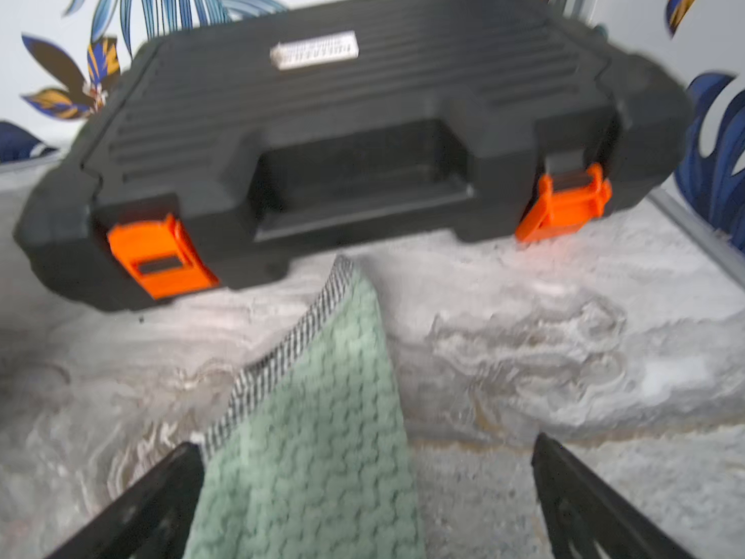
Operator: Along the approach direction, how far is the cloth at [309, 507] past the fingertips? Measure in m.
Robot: 0.019 m ahead.
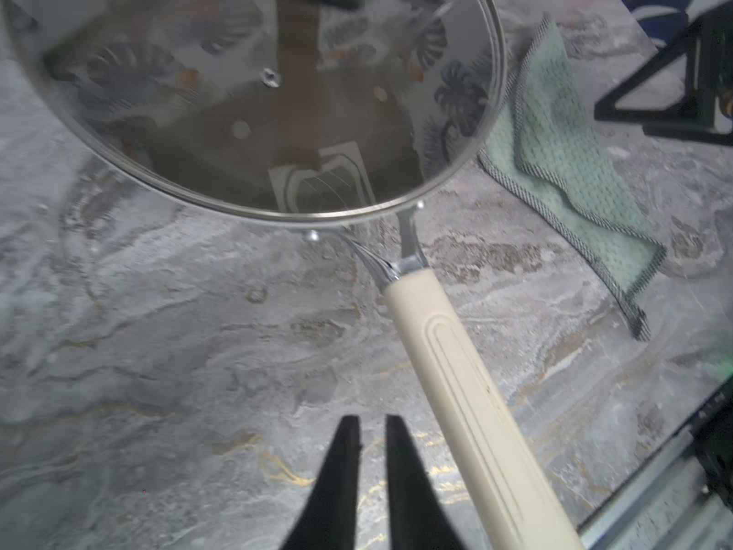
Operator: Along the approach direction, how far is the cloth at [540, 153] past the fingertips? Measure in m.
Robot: 0.274 m ahead.
